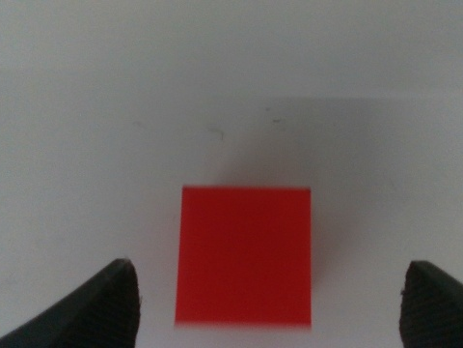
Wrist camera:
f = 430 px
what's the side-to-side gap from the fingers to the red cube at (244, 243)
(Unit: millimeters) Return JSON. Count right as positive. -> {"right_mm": -7}
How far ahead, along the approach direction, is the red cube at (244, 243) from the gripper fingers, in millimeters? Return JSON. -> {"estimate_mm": 44}
